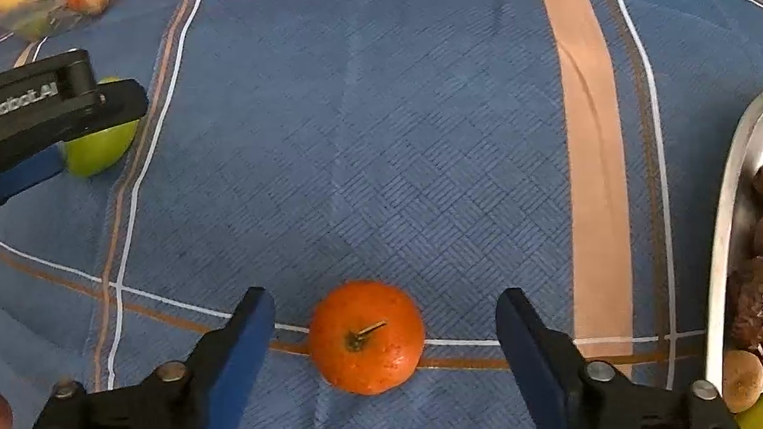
How wide must the gripper open to fit around the orange @ (367, 331)? -> 3.3 cm.
Tell me which of the green fruit @ (95, 153) and the orange @ (367, 331) is more distant from the lens. -> The green fruit.
